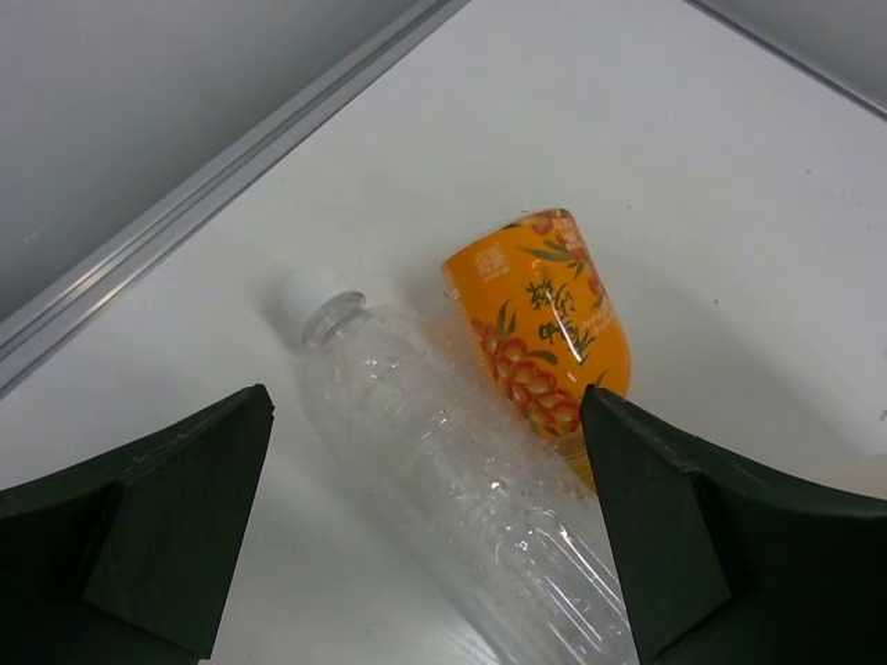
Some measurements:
To be level with the white cap, the gripper must still advance 0.08 m.
Measured against the claw, the white cap lies left.
